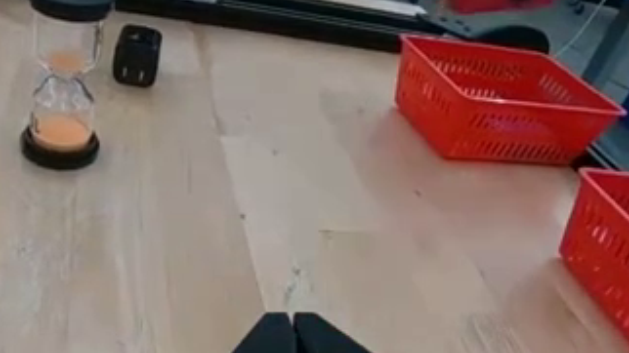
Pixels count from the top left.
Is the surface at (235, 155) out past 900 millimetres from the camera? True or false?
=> False
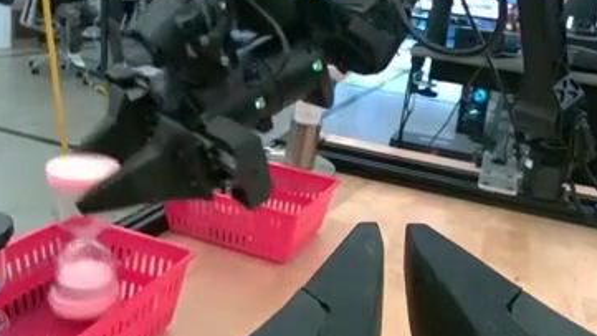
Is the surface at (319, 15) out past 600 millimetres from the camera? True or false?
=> False
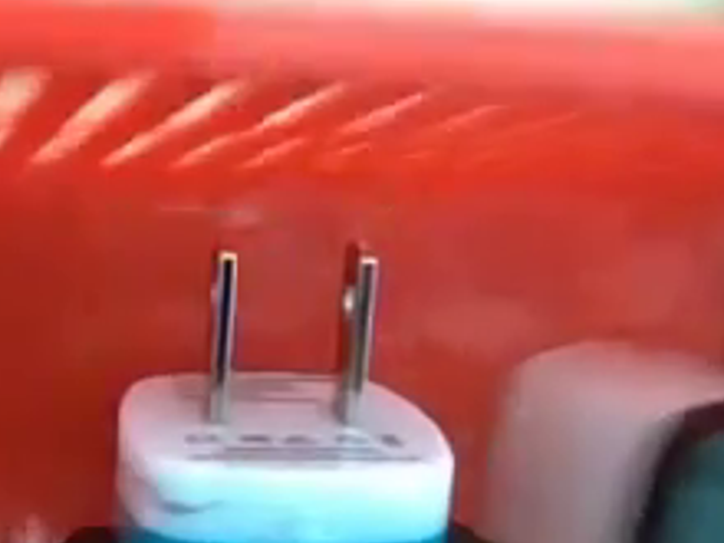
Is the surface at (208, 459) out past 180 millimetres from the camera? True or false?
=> False
